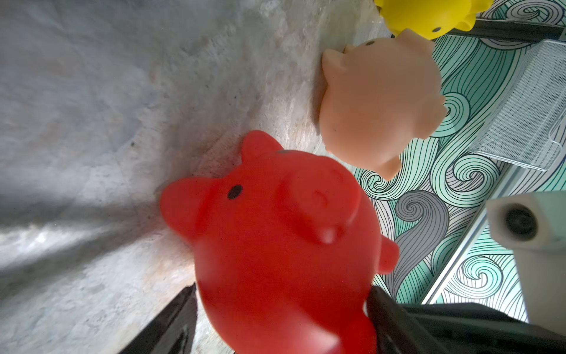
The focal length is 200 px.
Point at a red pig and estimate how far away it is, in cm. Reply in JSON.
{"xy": [276, 239], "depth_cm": 7.7}
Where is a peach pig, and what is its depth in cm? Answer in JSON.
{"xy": [376, 101], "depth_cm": 16.7}
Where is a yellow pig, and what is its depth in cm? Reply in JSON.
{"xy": [429, 15], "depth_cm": 21.4}
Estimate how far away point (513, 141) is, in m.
0.54
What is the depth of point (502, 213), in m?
0.14
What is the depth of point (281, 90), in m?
0.15
